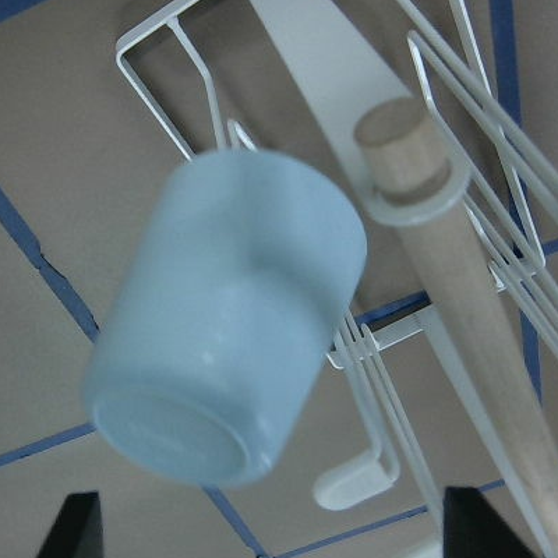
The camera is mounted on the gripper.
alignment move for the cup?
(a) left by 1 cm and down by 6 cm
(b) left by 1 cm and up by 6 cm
(b)
